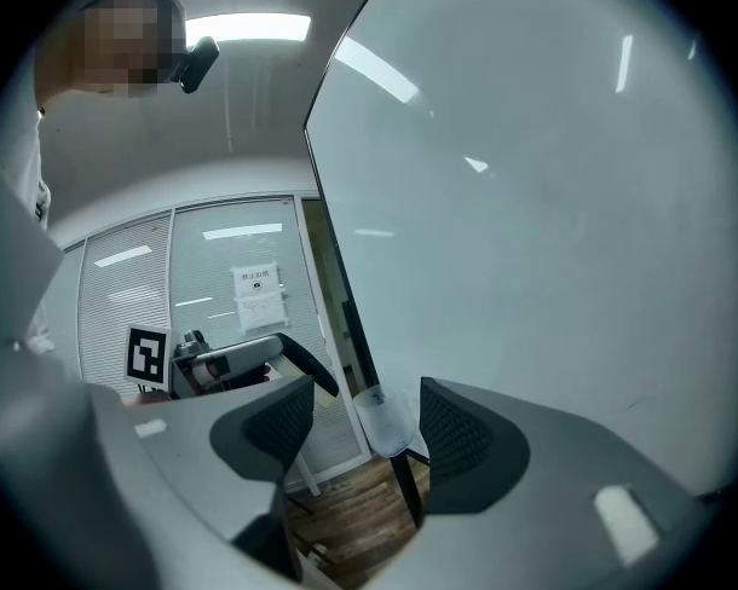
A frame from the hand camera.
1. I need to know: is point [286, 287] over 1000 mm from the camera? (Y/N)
Y
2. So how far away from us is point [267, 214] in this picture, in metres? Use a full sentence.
In camera coordinates, point [267, 214] has a depth of 1.363 m.
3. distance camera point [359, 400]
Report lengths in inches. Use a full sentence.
The depth of point [359, 400] is 10.9 in.
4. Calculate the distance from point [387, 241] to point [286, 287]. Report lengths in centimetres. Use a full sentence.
Taking depth into account, point [387, 241] and point [286, 287] are 123.4 cm apart.
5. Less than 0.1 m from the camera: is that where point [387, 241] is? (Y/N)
N
